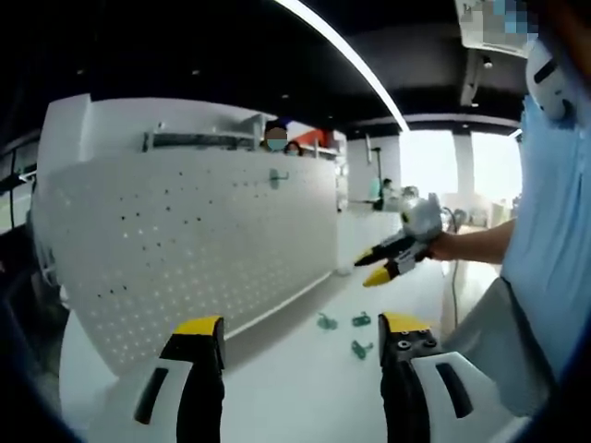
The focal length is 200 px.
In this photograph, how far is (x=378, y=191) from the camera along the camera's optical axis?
234.6 cm

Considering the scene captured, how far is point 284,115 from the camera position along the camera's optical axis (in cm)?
356.7

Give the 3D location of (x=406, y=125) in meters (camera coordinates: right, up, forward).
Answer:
(2.690, 2.483, 3.900)

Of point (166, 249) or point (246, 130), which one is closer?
point (166, 249)

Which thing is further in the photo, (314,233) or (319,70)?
(319,70)

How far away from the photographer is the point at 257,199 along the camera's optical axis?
0.388 metres

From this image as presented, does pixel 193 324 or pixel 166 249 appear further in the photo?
pixel 166 249

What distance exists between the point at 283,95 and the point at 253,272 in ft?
11.150

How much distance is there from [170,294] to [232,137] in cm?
268.6

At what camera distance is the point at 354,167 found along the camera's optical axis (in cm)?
471.3

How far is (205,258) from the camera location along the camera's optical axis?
312 millimetres

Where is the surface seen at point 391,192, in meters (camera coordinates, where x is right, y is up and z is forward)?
(1.686, 0.604, 3.284)

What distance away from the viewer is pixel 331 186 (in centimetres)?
61.2

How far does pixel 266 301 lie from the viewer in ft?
1.416

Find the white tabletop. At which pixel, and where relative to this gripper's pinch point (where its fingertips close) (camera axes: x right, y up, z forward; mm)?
[305,388], offset (12, -206, 106)

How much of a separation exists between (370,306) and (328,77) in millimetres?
3248

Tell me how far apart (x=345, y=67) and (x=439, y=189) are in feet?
11.347

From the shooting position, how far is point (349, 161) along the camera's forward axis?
476.1 centimetres
